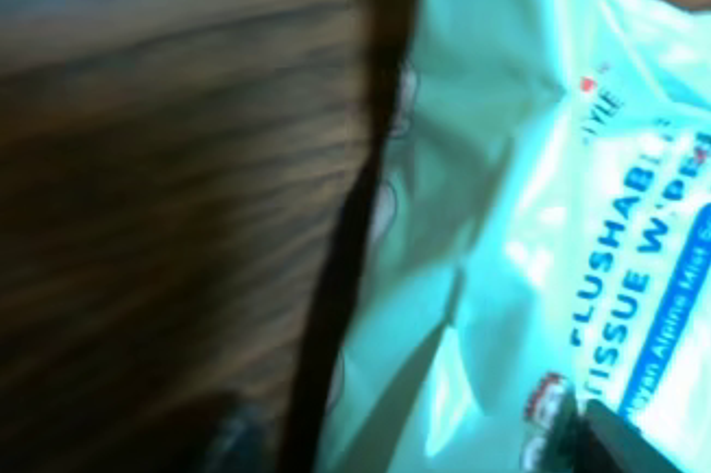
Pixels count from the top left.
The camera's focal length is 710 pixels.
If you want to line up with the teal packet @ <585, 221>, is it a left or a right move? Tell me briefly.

The side of the gripper that the teal packet @ <585, 221> is on is the right.

